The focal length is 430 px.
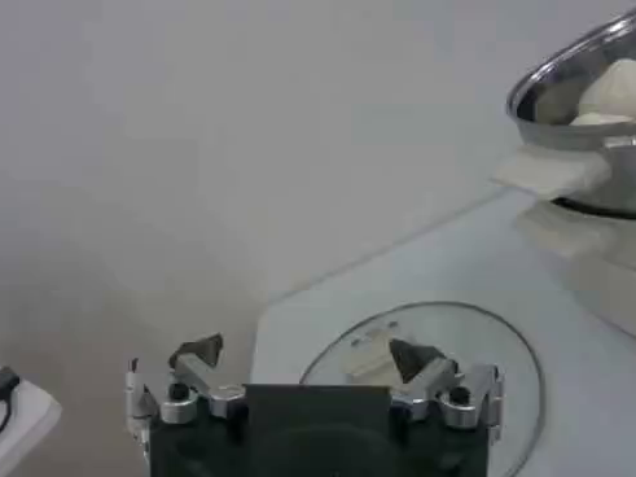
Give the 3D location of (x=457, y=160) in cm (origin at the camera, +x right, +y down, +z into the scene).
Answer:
(21.7, -12.2, 68.6)

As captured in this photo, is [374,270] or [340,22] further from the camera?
[374,270]

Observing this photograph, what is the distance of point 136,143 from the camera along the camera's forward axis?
65.4cm

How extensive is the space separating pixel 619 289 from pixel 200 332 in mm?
668

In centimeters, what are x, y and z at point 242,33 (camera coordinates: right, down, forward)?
(-10.6, -28.9, 59.3)

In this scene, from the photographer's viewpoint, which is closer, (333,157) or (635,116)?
(635,116)

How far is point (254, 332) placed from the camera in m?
0.817

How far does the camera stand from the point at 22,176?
2.196ft

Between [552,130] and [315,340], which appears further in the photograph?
[315,340]

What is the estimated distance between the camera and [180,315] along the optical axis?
0.798 m

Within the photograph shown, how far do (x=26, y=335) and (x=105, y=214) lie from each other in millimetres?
336

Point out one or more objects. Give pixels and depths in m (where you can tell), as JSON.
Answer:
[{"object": "cover", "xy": [444, 340]}, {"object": "steamer", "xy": [613, 131], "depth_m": 0.282}]

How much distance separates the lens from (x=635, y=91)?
0.401 meters

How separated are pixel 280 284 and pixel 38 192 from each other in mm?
442

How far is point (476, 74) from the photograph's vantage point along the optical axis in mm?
631

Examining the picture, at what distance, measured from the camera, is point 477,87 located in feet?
2.096

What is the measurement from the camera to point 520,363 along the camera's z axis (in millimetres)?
444

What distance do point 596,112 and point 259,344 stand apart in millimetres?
540
